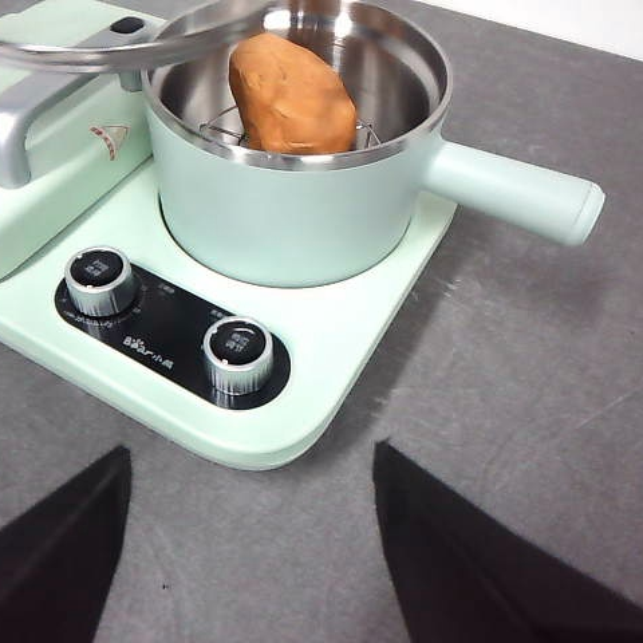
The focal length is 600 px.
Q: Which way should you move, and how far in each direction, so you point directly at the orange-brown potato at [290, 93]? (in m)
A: Slide 0.02 m right and 0.07 m up.
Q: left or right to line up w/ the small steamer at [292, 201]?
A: My answer: right.
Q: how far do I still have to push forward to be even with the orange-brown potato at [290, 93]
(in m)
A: The orange-brown potato at [290, 93] is 0.22 m ahead.
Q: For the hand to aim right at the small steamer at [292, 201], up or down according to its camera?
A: Up, in the camera frame.
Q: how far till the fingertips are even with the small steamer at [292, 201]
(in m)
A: Around 0.18 m forward.
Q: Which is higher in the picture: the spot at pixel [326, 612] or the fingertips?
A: The fingertips are higher in the picture.
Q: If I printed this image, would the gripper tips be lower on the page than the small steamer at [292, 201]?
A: Yes.
